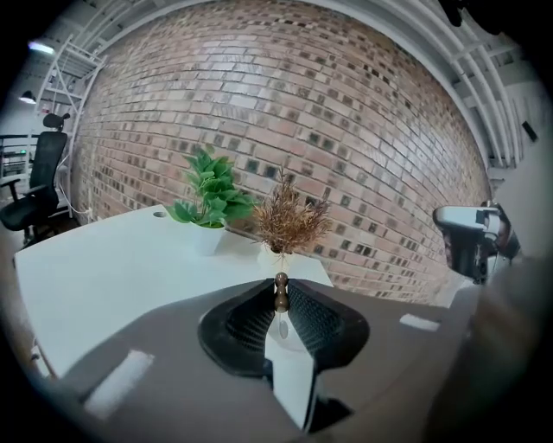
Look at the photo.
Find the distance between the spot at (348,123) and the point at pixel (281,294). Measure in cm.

63.9

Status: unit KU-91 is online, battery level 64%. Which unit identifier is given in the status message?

KU-91

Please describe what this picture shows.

A black gripper holds a small object with brown, bead-like sections in front of a white table bearing a green plant and a dried brown plant, with a brick wall behind.

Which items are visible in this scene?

Green plant, dried brown plant, white table, black office chair, brick wall, black gripper

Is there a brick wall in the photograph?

Yes, there is.

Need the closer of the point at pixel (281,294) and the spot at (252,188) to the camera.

point at pixel (281,294)

